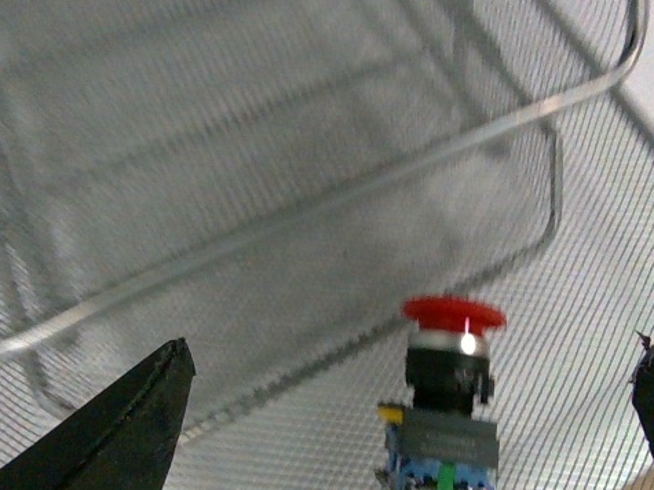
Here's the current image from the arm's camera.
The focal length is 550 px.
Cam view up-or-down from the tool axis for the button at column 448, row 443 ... Down
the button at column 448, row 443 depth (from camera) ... 16.3 cm
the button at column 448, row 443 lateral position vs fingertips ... Right: 1.8 cm
